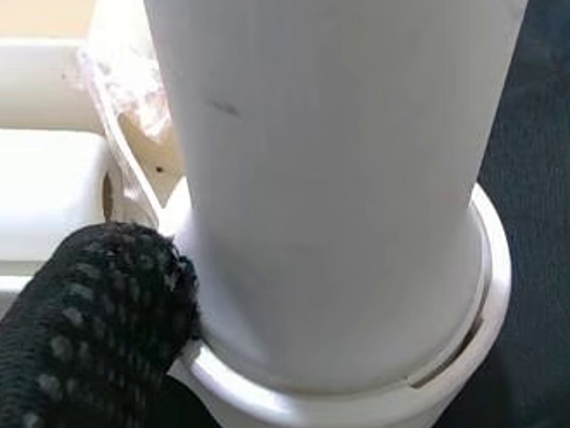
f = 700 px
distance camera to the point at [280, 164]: 2.6 in
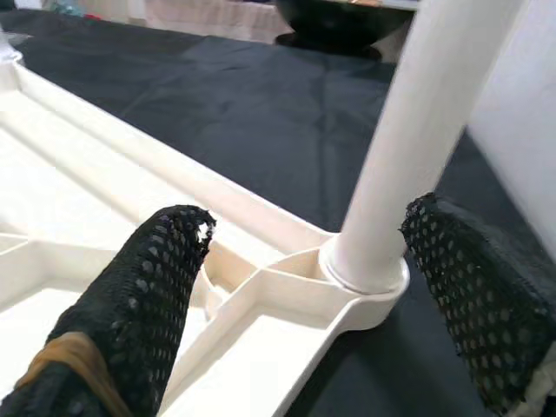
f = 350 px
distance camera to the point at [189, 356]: 6.8 in
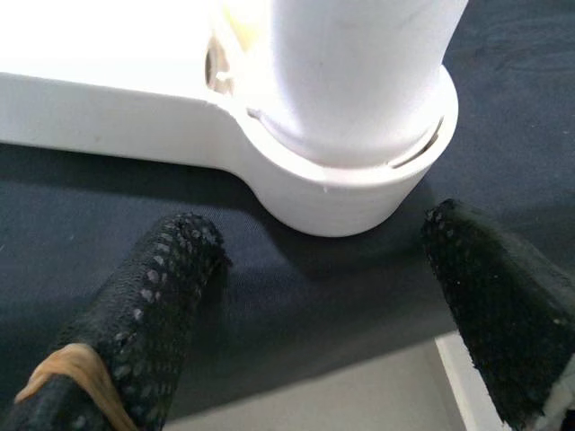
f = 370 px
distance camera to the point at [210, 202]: 4.4 in
